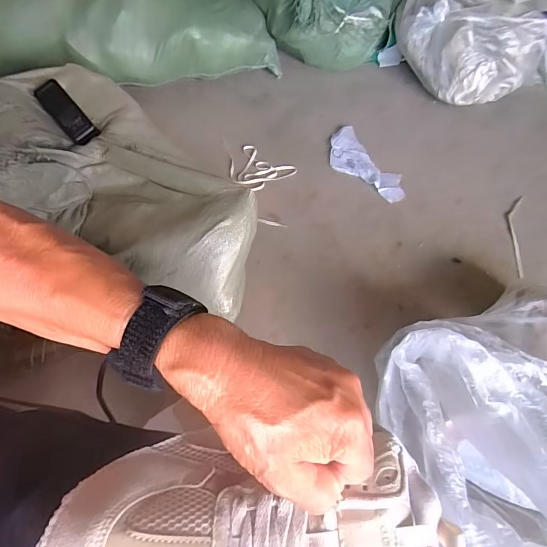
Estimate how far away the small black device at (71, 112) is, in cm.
76.1
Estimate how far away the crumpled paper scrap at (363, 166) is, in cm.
100.9
